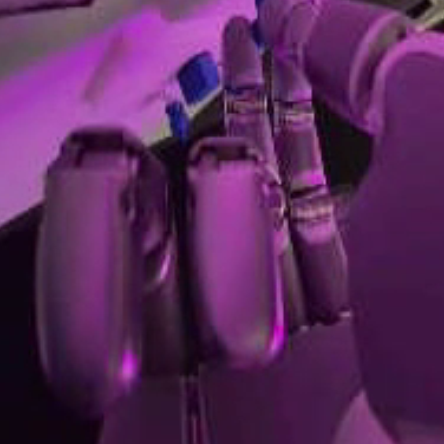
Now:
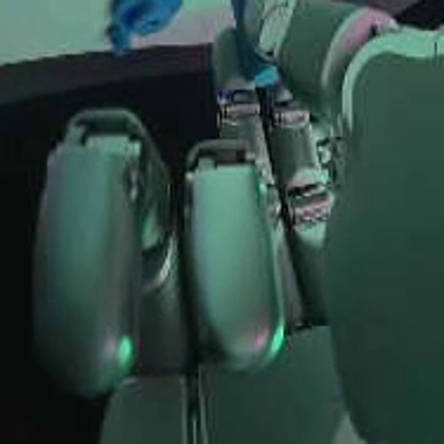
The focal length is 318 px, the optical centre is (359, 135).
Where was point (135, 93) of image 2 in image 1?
hidden
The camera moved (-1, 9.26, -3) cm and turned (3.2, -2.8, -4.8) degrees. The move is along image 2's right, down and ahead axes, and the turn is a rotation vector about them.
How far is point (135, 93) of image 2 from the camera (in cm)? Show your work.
Same point in image 1: hidden, so can't triangulate
Depth by eye ≈ 36.4 cm
